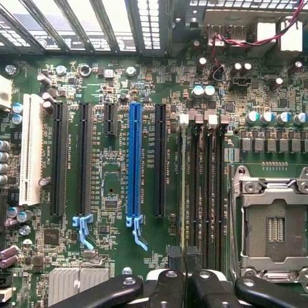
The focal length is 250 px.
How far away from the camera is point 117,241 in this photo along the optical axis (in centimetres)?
20.8

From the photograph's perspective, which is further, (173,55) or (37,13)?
(173,55)

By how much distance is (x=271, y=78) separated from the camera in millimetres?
210

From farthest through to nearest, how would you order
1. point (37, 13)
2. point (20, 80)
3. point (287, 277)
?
point (20, 80) → point (287, 277) → point (37, 13)

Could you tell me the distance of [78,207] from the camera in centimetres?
20.4

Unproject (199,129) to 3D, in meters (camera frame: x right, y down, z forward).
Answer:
(0.037, -0.019, 0.202)

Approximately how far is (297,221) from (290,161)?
50 millimetres

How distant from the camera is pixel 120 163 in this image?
0.212 metres

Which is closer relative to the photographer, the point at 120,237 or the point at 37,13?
the point at 37,13

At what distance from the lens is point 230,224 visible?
203mm

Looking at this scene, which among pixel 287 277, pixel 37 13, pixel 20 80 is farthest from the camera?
pixel 20 80

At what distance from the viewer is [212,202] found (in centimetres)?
20.4

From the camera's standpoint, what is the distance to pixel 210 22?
194 millimetres

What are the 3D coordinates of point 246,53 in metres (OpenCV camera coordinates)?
(0.077, -0.084, 0.206)

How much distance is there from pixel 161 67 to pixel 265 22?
3.44 inches

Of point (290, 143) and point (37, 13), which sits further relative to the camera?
point (290, 143)

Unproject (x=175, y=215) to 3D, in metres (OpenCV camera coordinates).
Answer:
(0.018, 0.050, 0.207)

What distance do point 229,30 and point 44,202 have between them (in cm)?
20.6

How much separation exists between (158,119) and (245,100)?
0.077m

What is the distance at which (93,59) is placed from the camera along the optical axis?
21.8 centimetres

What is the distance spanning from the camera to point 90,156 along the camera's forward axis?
211 millimetres

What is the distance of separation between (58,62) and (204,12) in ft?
0.415

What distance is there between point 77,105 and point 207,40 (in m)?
0.120
